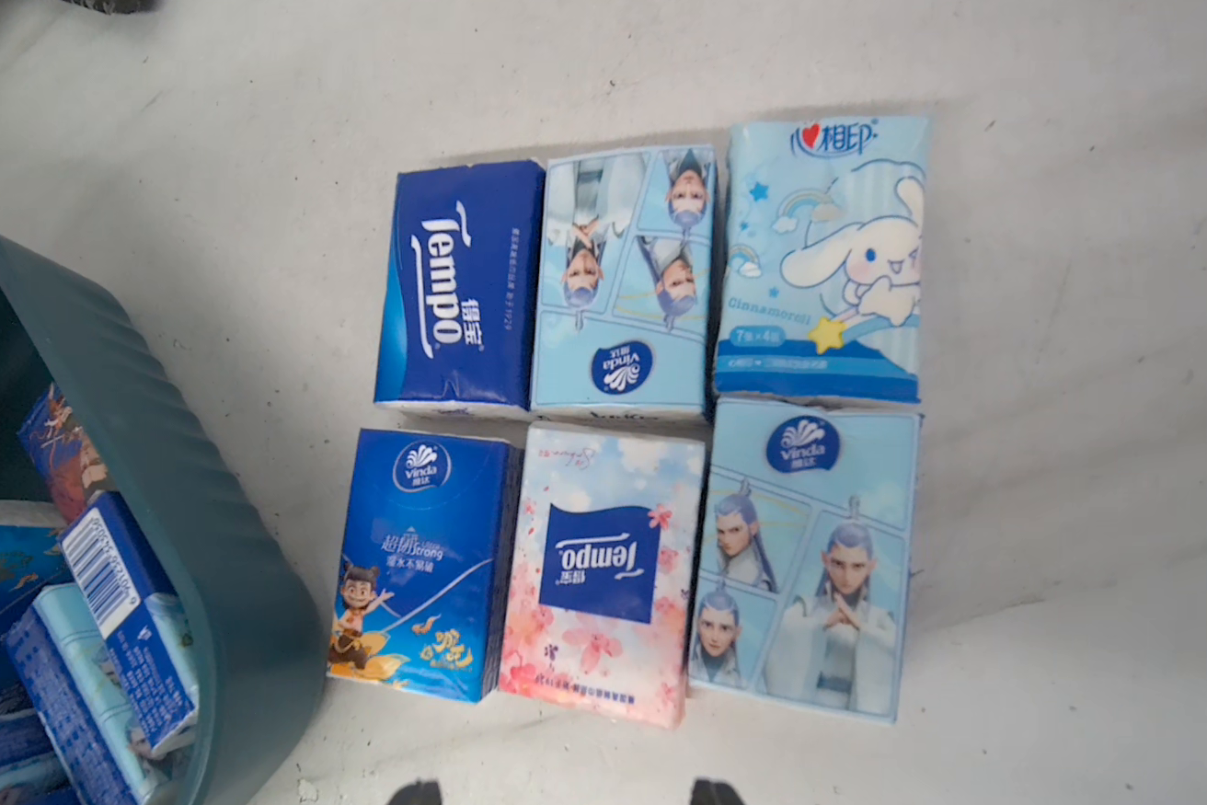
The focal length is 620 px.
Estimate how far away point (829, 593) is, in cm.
15.5
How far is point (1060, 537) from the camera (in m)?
0.166
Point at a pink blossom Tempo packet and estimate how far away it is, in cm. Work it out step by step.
Position in the image: (609, 490)
Endpoints: (512, 566), (690, 584)
Apparent size = √((690 − 512)² + (584 − 566)²) = 179 px
Physical size ≈ 5.1 cm
Distance = focal length × physical size ÷ apparent size = 620 × 5.1 ÷ 179 = 17.7 cm
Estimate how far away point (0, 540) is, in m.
0.199
